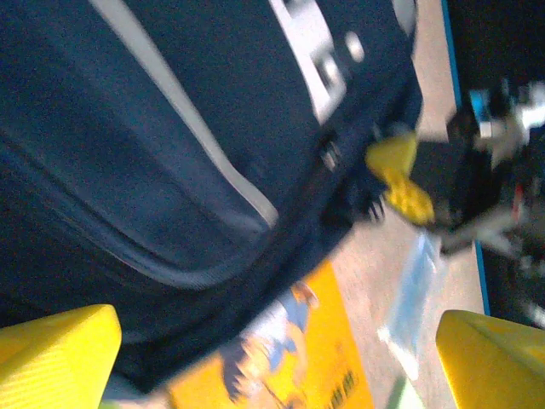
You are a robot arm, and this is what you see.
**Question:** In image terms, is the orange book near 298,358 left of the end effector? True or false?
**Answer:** False

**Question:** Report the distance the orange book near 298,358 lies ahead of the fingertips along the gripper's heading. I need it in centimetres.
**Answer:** 9.3

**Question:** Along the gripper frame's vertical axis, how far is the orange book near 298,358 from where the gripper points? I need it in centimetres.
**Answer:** 13.2 down

